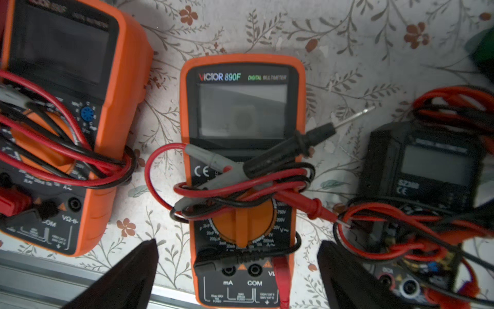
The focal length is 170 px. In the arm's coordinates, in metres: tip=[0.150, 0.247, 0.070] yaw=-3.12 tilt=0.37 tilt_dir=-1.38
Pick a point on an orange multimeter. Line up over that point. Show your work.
Orange multimeter: pixel (242, 113)
Where the gripper would land: (242, 224)
Offset right in the picture ≈ 0.000 m
Offset up in the picture ≈ 0.074 m
Picture right, in the arm's axes = (cos(yaw), sin(yaw)) = (cos(-3.12), sin(-3.12)) = (-1.000, -0.022)
Picture up, in the arm's axes = (-sin(yaw), cos(yaw)) = (0.022, -1.000)
Move = offset right × picture right + offset up × picture up = 0.000 × (-1.000, -0.022) + 0.074 × (0.022, -1.000) = (0.002, -0.074) m
New position = tip + move = (0.150, 0.247) + (0.002, -0.074) = (0.152, 0.173) m
Distance to move = √(0.002² + (-0.074)²) = 0.074 m
Already lined up (within 0.02 m)? 0.074 ≥ 0.02, so no
